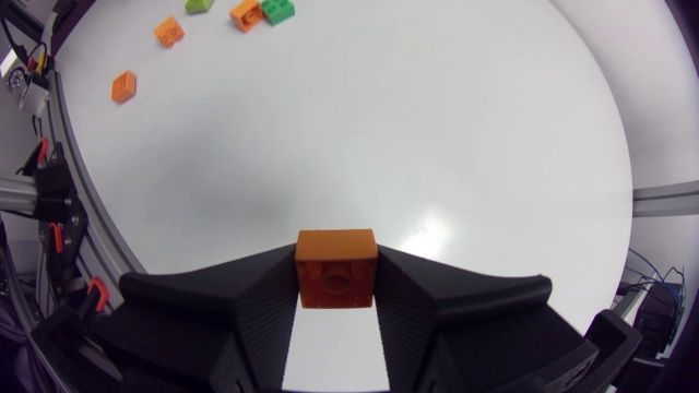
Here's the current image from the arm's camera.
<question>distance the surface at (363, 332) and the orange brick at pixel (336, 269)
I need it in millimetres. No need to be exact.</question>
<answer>164</answer>
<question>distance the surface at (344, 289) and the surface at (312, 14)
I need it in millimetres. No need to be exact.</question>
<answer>286</answer>
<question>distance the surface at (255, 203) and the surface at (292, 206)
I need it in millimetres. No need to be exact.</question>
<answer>35</answer>
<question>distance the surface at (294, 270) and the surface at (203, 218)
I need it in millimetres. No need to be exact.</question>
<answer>167</answer>
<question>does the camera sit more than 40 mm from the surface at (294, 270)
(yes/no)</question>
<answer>Yes.</answer>
